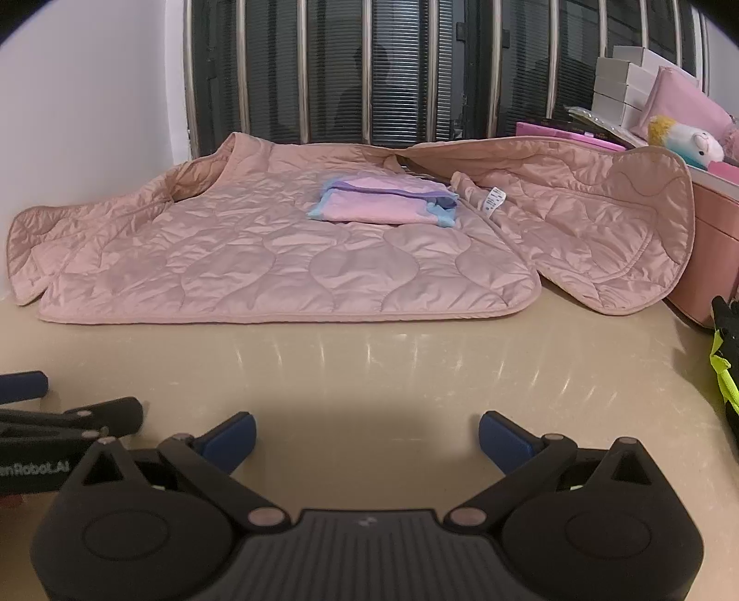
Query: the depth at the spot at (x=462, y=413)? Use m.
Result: Depth: 0.166 m.
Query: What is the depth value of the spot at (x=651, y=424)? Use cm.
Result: About 14.9 cm from the camera.
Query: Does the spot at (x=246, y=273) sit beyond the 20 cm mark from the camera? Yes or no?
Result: yes
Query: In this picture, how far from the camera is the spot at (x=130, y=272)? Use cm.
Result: Its depth is about 27.9 cm.
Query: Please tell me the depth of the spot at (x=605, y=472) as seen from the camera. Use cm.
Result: Close to 6.2 cm.
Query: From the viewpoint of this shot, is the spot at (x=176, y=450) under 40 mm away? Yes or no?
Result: no
